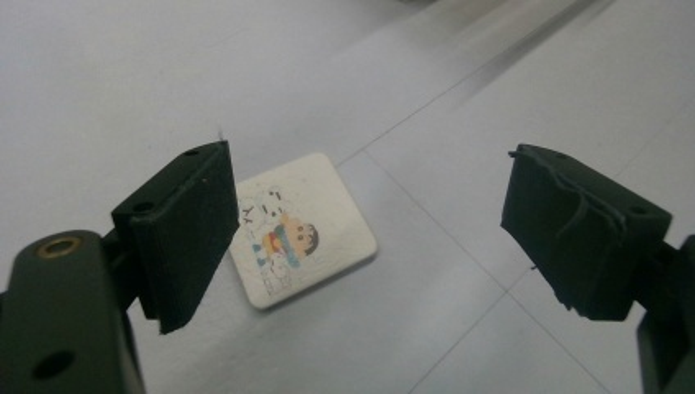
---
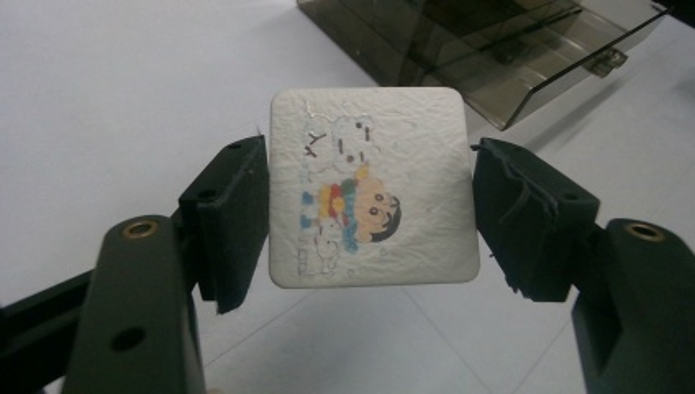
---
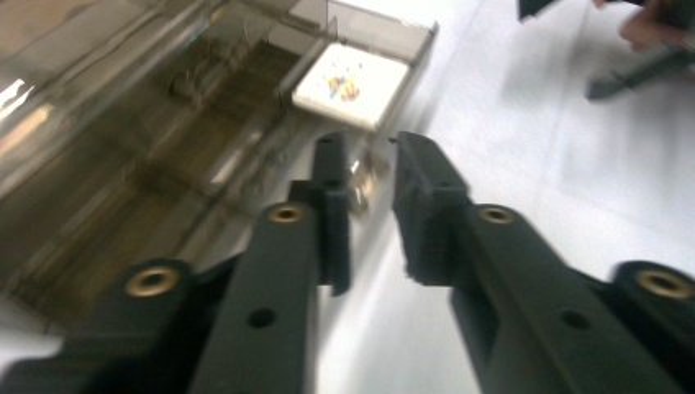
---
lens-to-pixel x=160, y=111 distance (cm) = 26.1
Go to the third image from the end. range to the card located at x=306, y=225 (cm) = 15.3
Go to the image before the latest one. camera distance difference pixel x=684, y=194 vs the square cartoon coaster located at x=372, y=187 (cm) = 17.4
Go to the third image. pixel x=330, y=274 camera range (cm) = 9.0
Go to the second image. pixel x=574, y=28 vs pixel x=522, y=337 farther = pixel x=574, y=28
